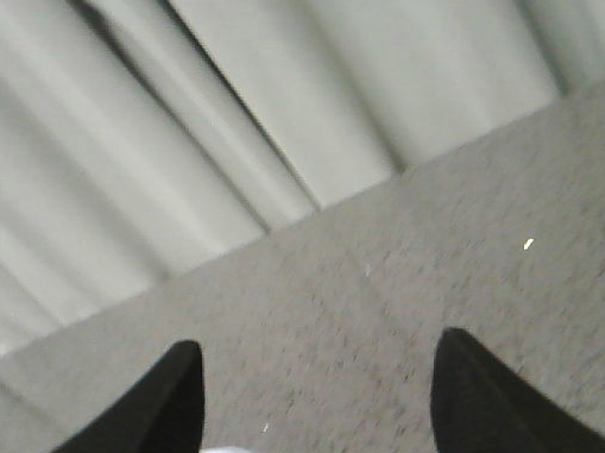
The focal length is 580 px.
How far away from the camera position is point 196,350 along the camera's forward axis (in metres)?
0.110

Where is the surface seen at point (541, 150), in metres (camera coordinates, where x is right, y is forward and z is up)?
(0.197, 0.476, 0.063)

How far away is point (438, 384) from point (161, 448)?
53 millimetres

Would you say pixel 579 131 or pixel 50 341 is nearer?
pixel 579 131

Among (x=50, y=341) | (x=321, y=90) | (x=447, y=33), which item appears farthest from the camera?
(x=50, y=341)

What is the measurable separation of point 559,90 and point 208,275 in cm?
42.6

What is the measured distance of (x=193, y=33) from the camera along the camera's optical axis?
57.0cm

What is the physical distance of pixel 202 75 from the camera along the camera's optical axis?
22.83 inches

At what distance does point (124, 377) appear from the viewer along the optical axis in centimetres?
62.7

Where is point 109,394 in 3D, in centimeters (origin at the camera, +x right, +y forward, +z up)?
(-20.0, 61.7, -17.4)

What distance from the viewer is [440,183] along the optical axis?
535 millimetres

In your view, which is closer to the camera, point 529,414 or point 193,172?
point 529,414

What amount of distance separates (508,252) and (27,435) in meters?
0.556

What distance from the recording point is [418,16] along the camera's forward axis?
0.507m

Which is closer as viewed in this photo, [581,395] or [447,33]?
[581,395]

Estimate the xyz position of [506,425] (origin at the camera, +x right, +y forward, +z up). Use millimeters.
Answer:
(28, 79, -27)

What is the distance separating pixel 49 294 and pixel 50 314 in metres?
0.046

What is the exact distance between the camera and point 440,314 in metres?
0.403

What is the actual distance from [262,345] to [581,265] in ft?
0.886

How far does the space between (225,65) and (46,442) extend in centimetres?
42.8

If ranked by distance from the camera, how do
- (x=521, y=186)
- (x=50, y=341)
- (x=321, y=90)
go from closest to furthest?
(x=521, y=186) → (x=321, y=90) → (x=50, y=341)

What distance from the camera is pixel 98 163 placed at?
68.8cm

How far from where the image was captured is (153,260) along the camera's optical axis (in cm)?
75.8
